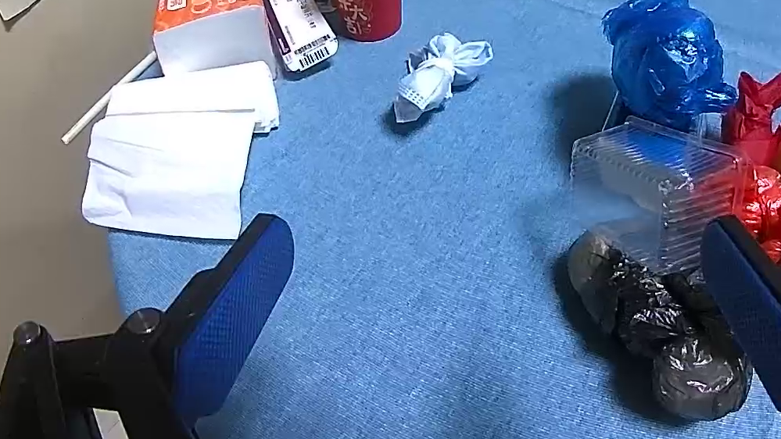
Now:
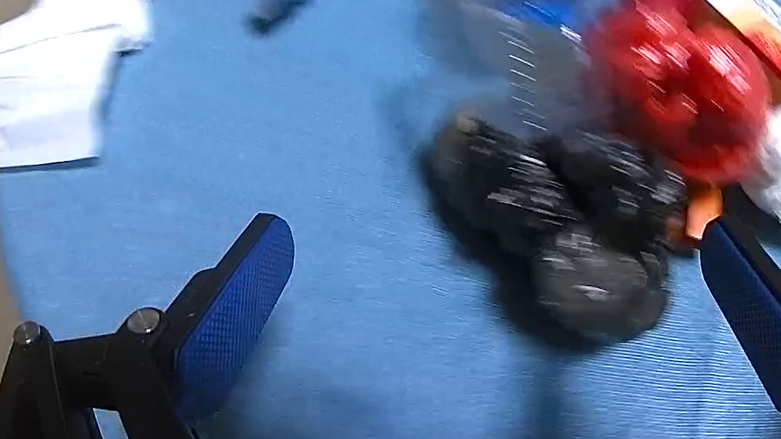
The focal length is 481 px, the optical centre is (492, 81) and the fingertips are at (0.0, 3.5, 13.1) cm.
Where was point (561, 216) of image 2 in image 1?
[679, 329]
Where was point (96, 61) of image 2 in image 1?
[235, 147]
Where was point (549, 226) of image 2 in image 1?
[669, 337]
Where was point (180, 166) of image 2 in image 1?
[321, 257]
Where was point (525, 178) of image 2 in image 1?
[656, 301]
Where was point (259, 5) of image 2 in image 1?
[398, 110]
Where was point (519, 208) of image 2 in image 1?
[650, 324]
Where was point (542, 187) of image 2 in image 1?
[666, 307]
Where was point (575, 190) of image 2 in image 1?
[689, 310]
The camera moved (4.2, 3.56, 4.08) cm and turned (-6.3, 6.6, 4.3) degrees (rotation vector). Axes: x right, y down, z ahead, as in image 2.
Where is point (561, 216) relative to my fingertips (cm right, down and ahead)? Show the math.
Same point in image 1: (679, 329)
Lens distortion: too large to triangulate
Depth by eye ≈ 14.6 cm
Right of the camera = (x − centre x) × depth ÷ focal length = (561 − 492) × 14.6 ÷ 481 = 2.1 cm
Down from the camera = (y − centre y) × depth ÷ focal length = (216 − 81) × 14.6 ÷ 481 = 4.1 cm
Offset = (right, down, depth) − fingertips = (2.1, 4.1, 14.6) − (0.0, 3.5, 13.1) = (2.1, 0.6, 1.5) cm
Between the fingers? maybe
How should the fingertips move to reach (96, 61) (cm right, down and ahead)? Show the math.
Same point in image 1: (235, 147)
Lens distortion: too large to triangulate
Depth by eye ≈ 20.9 cm
Right of the camera ≈ -23.1 cm
Down from the camera ≈ -1.2 cm
Offset = (right, down, depth) − fingertips = (-23.1, -1.2, 20.9) − (0.0, 3.5, 13.1) = (-23.1, -4.7, 7.8) cm
Between the fingers? no
